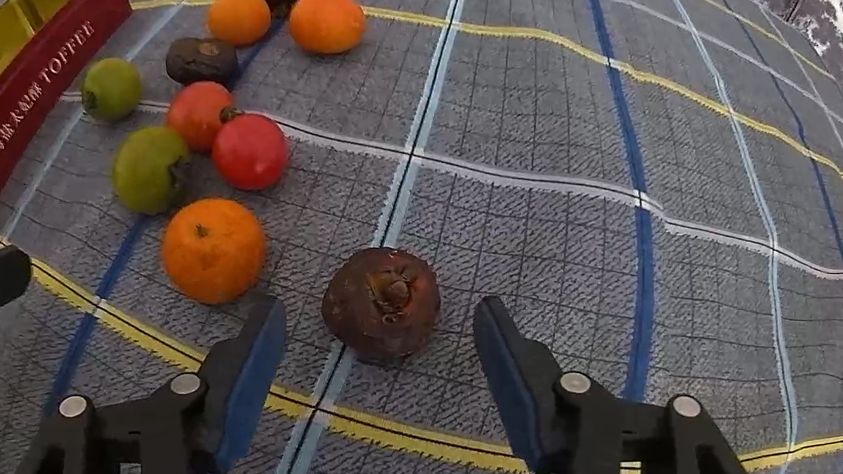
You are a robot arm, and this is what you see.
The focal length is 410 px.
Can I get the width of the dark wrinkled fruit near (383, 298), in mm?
Close to 35 millimeters.

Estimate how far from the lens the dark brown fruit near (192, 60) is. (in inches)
7.0 inches from the camera.

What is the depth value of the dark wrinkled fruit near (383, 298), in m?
About 0.119 meters.

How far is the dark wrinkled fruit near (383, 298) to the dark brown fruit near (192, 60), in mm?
I get 149 millimeters.

